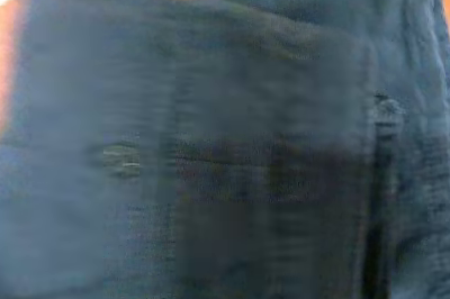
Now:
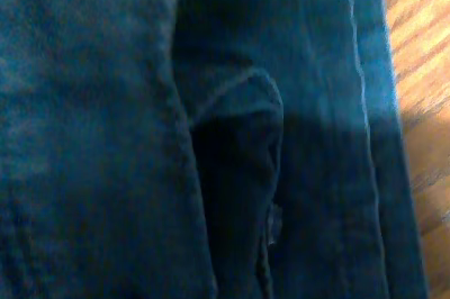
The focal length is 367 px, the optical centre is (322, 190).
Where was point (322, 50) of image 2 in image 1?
[418, 99]
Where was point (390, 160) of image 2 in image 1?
out of view
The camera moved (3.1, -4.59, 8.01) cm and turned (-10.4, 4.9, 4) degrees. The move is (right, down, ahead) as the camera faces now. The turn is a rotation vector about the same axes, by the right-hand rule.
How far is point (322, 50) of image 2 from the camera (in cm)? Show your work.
In image 1: (418, 99)
Lens distortion: small
With the camera's turn undone = (418, 99) rotated by (10.4, -4.9, -4) degrees = (381, 21)
Parallax in x = 381 - 322 = 59 px
Pixels from centre = 381 - 322 = 59 px
Depth = (focal length * move right - pixels from centre * move ahead) / parallax = (367 * 3.1 - 59 * 8.01) / 59 = (1137.7 - 472.59) / 59 = 665.11 / 59 = 11.3 cm
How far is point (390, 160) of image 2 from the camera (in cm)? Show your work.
In image 1: out of view, so can't triangulate
Depth ≈ 10.7 cm
